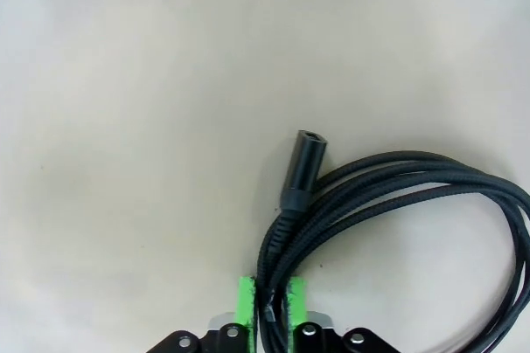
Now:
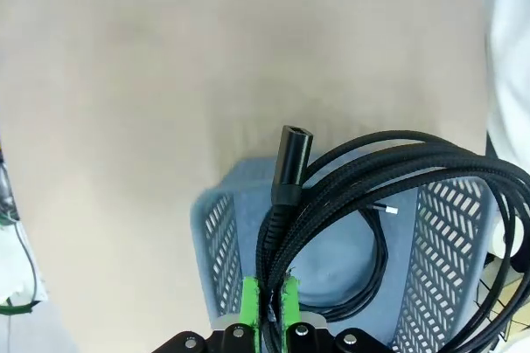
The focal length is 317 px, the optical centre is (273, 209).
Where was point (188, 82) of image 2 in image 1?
out of view
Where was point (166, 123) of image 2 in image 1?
out of view
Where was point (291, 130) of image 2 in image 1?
moved
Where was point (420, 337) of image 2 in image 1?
out of view
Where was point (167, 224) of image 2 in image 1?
out of view
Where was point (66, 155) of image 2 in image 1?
out of view
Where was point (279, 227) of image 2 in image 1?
moved
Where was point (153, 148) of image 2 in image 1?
out of view
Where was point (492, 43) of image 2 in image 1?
out of view
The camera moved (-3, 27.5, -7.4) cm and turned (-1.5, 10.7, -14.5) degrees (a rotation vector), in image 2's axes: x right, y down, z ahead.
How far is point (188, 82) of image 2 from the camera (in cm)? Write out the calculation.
In image 1: out of view, so can't triangulate
Depth ≈ 28.3 cm
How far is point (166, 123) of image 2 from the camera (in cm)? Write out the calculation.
In image 1: out of view, so can't triangulate
Depth ≈ 29.8 cm
